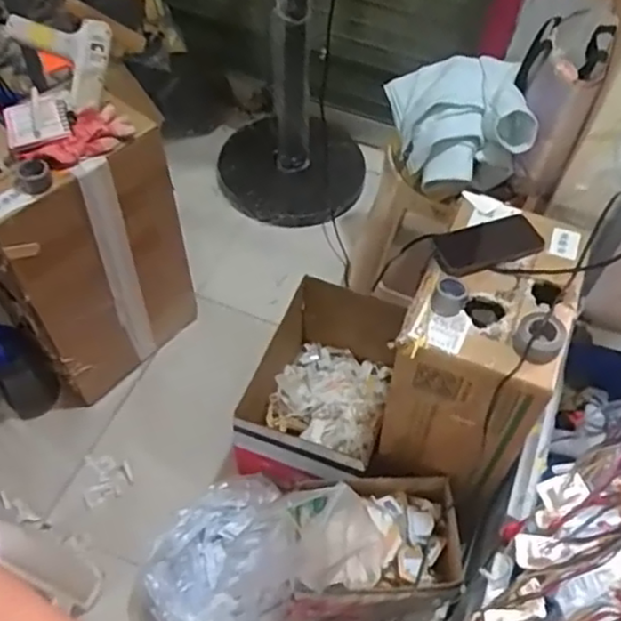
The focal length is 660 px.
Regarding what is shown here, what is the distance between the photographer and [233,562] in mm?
1171

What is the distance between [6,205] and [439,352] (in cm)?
68.9

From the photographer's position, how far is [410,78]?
1.321m

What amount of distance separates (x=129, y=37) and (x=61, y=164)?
0.797 m

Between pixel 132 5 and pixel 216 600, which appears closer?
pixel 216 600

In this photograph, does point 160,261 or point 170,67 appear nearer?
point 160,261

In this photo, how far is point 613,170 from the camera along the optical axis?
1.008m

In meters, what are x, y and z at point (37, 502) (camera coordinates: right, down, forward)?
(-0.545, 0.383, 1.348)

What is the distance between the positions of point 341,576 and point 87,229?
70.4cm

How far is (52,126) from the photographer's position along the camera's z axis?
3.524 ft

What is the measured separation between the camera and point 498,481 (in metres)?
1.047

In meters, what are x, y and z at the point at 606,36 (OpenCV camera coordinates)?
(0.531, -0.491, 1.144)

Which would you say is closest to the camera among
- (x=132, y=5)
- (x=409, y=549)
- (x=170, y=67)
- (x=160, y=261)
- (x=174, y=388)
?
(x=409, y=549)

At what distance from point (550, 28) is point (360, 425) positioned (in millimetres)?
844

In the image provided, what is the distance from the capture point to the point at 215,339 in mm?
1541

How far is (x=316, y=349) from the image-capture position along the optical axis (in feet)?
4.881

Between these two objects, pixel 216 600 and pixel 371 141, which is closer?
pixel 216 600

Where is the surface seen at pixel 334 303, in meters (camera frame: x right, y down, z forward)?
(0.050, -0.014, 1.371)

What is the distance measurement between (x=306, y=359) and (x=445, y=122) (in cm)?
60.1

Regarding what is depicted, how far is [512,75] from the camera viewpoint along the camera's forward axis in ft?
3.905

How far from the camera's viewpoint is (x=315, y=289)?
1.375m

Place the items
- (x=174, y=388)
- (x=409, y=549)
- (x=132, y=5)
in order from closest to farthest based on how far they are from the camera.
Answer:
1. (x=409, y=549)
2. (x=174, y=388)
3. (x=132, y=5)

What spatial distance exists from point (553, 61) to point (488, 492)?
28.89 inches
